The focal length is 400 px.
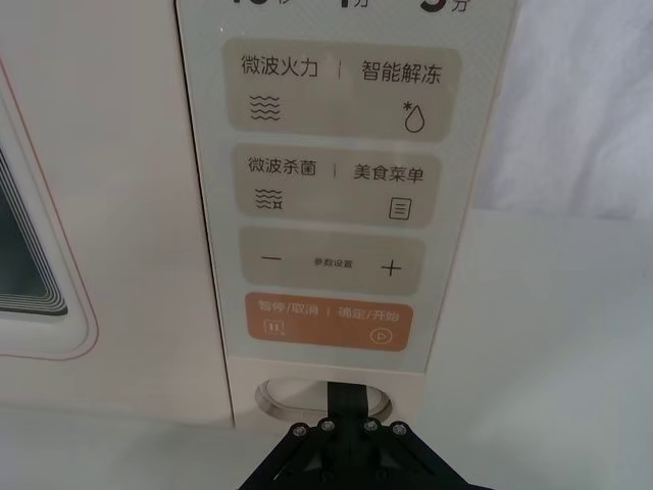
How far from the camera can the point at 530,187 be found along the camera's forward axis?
0.488 m

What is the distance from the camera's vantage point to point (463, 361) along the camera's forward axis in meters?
0.247

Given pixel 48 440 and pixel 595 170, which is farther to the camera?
pixel 595 170

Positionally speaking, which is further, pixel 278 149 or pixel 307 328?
pixel 307 328

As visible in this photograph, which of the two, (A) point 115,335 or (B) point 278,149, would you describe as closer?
(B) point 278,149

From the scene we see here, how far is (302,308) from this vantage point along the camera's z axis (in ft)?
0.464

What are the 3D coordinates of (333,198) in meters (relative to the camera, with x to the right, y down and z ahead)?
(0.002, -0.014, 0.117)

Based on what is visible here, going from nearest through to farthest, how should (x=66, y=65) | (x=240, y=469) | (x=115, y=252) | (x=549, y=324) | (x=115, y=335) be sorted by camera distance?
1. (x=66, y=65)
2. (x=115, y=252)
3. (x=115, y=335)
4. (x=240, y=469)
5. (x=549, y=324)

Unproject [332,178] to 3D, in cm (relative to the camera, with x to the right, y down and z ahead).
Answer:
(0.2, -2.0, 11.4)

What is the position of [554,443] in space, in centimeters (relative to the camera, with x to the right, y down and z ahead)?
(11.8, 10.1, 20.4)

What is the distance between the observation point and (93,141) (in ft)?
0.378

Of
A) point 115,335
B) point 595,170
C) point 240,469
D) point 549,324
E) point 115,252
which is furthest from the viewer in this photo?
point 595,170

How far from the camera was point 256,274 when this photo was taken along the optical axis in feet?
0.443

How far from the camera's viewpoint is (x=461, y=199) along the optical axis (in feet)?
0.377

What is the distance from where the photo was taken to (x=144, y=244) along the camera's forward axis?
0.438 feet

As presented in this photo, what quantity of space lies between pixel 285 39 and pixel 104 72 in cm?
4.9

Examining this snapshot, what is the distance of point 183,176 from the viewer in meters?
0.118

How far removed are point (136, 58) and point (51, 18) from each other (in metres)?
0.021

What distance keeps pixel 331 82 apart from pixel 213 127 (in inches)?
1.34

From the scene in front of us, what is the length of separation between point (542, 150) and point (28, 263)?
49.6 centimetres

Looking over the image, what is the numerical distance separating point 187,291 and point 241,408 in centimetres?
6.7

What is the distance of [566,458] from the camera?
0.650 feet

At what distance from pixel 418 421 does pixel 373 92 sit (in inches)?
6.93
